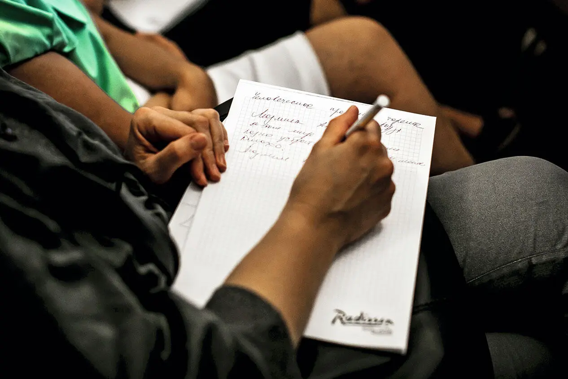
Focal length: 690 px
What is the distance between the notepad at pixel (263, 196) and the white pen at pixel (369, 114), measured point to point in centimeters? My estimate is 14.7 cm.
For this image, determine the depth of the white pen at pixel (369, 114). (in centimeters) The depth is 66.8 cm.
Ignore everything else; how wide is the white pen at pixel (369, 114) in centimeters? I'd say 0.9 cm.
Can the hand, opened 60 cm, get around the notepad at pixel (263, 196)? yes
